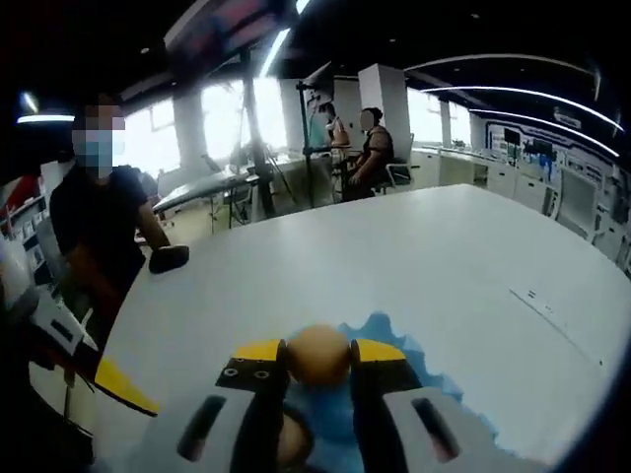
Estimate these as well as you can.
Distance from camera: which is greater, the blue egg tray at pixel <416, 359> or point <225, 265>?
point <225, 265>
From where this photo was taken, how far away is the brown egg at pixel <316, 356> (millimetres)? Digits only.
101
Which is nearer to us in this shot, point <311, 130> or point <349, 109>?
point <311, 130>
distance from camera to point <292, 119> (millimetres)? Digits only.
3793
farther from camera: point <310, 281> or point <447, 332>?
point <310, 281>
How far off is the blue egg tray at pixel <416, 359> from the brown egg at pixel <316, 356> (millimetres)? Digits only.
84
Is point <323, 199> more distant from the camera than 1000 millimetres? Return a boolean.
true
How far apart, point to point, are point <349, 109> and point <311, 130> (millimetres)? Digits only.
3336
